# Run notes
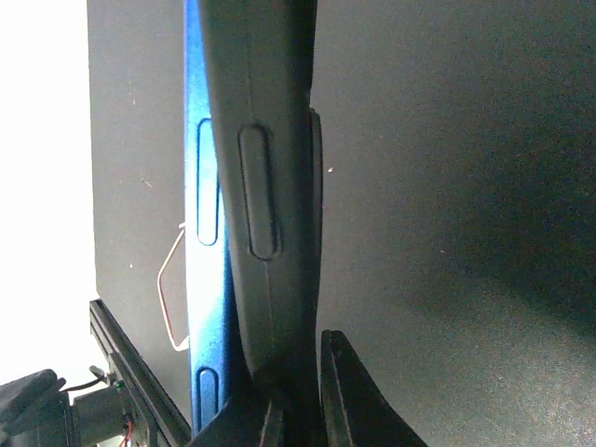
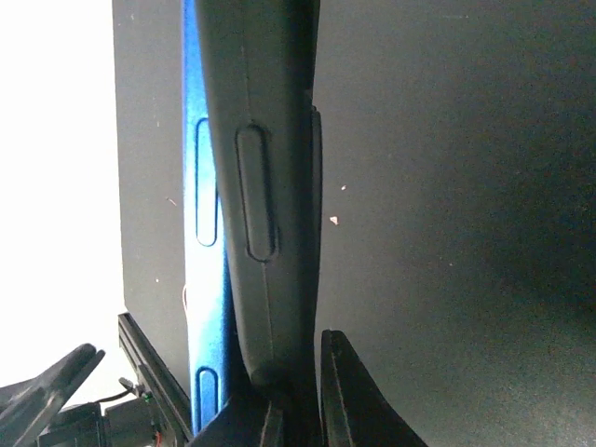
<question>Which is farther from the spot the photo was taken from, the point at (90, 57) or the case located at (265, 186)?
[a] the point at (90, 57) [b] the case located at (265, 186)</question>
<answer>a</answer>
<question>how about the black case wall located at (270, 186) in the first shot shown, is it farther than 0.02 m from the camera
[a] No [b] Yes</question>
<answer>b</answer>
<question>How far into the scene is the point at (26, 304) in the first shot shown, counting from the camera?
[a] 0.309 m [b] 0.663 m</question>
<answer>b</answer>
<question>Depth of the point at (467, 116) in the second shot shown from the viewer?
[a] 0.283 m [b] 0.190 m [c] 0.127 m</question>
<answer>c</answer>
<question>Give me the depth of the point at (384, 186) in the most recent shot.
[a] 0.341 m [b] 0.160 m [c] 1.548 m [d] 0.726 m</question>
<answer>b</answer>
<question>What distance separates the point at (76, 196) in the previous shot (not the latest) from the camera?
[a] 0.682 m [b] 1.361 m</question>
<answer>a</answer>
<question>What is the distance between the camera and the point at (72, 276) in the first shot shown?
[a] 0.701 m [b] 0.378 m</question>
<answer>a</answer>
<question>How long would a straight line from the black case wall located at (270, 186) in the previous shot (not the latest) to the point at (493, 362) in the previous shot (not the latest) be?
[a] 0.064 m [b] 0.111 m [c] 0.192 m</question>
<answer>b</answer>
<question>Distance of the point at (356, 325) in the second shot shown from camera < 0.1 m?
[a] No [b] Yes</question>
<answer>a</answer>
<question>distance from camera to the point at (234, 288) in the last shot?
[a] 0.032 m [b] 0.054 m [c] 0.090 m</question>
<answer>b</answer>
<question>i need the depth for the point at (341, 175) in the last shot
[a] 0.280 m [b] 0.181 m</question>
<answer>b</answer>
